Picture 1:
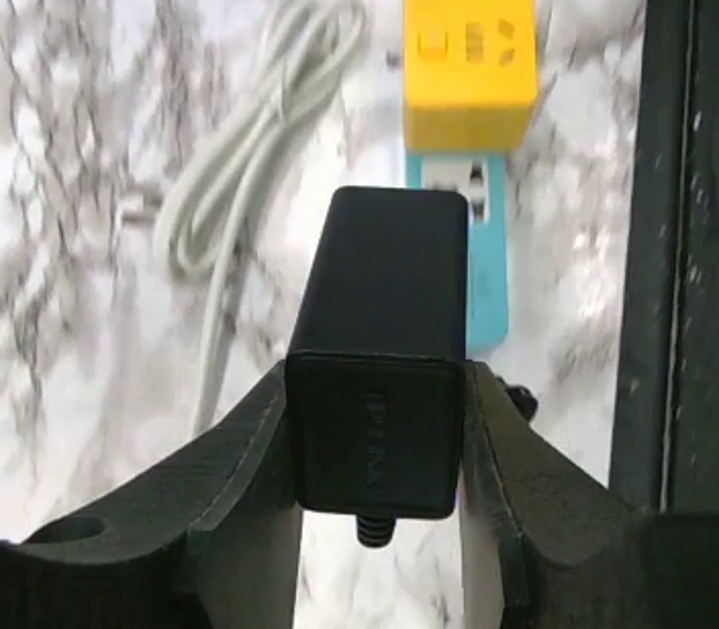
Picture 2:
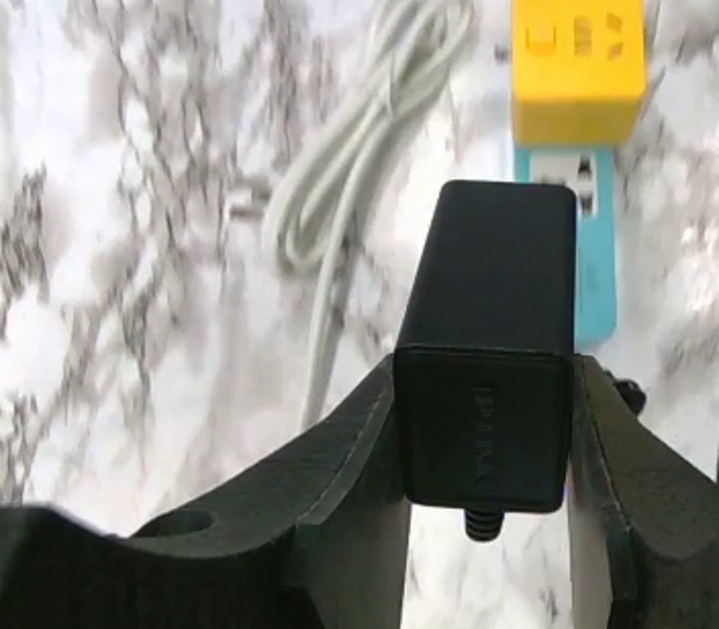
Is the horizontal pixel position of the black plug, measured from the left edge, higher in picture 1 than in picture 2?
no
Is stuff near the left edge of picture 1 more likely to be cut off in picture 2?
no
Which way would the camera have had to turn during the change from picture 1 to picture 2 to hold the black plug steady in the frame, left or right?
right
